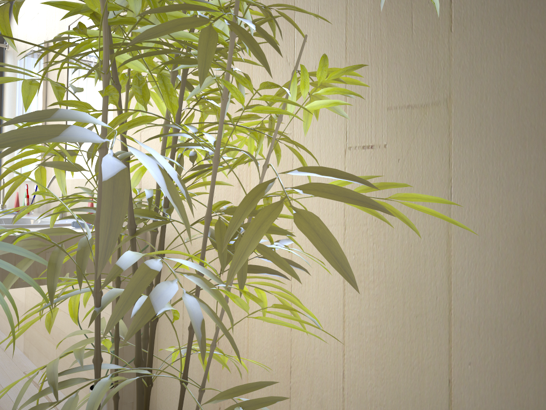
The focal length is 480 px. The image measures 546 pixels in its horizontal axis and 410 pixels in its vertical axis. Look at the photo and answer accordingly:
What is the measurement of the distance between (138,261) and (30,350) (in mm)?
1221

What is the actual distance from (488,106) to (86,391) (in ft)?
6.16

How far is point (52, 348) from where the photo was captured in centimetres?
234

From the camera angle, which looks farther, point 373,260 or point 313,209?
point 313,209

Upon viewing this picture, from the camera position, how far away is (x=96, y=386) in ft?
1.98

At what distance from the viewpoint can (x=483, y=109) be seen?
871 mm

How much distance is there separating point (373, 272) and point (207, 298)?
2.23 ft

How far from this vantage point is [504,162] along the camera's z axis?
85 cm

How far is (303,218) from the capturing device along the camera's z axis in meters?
0.48

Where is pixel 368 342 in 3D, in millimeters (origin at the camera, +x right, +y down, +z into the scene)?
(213, 304, 1080)

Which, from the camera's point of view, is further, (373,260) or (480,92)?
(373,260)

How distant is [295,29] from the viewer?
125cm

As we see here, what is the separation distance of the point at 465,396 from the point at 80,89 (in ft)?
2.81

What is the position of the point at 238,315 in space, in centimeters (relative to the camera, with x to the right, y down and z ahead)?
(-10, 33, 144)

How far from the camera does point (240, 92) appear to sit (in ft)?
1.91

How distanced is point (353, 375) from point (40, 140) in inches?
37.6

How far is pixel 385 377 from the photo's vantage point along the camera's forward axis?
1.05 metres

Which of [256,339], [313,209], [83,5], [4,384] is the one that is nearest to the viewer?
[83,5]

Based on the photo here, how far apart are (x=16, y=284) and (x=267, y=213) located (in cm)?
141

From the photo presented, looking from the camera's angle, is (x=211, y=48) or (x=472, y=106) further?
(x=472, y=106)

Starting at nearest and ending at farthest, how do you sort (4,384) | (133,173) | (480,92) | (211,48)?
(211,48)
(480,92)
(133,173)
(4,384)

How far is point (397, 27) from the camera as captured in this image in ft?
3.30

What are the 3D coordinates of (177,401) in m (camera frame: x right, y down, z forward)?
(-0.34, 0.69, 1.71)
